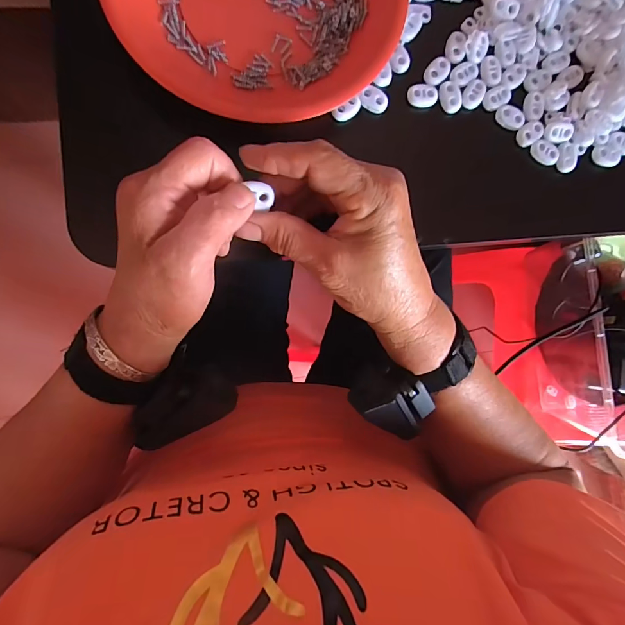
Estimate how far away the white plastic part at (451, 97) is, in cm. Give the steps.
Endpoints: (450, 81), (450, 114)
Real size ~ 2.5 cm
Size in the image = 114 - 81 = 33 px
Focal length ~ 390 px
Depth = focal length * real size / size in the image = 390 * 2.5 / 33 = 29.5 cm
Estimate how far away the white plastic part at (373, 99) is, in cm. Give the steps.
Endpoints: (362, 91), (386, 108)
Real size ~ 2.1 cm
Size in the image = sqrt((386 - 362)**2 + (108 - 91)**2) = 29 px
Depth = focal length * real size / size in the image = 390 * 2.1 / 29 = 28.2 cm
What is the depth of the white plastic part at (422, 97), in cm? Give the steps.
Endpoints: (406, 96), (438, 96)
Real size ~ 2.3 cm
Size in the image = 438 - 406 = 32 px
Depth = focal length * real size / size in the image = 390 * 2.3 / 32 = 28.0 cm
